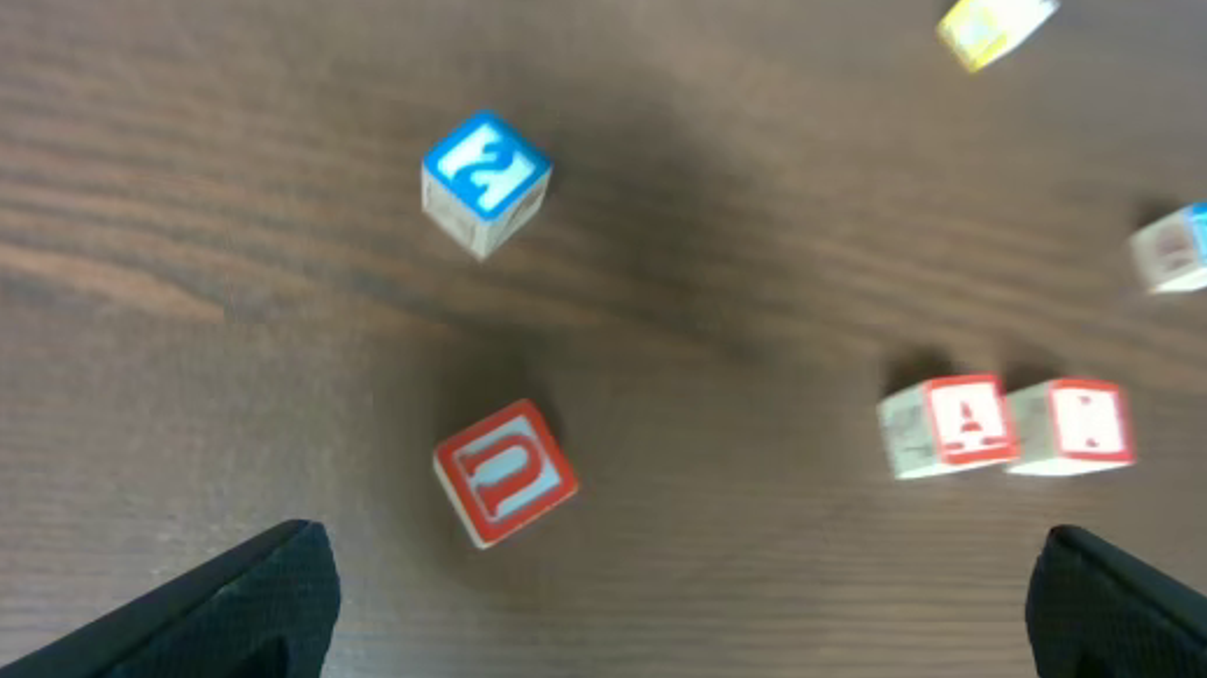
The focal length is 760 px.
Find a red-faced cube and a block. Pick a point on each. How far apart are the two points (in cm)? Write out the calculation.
Red-faced cube: pixel (1068, 411), depth ≈ 27.1 cm
Block: pixel (502, 469), depth ≈ 20.8 cm
Offset across the image ≈ 18.9 cm
Depth offset = 27.1 − 20.8 = 6.3 cm
Straight-line distance = √(offset across the image² + depth offset²) = √(18.9² + 6.3²) = 19.9 cm
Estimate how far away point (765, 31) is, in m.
0.331
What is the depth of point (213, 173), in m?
0.242
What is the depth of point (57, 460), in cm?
20.4
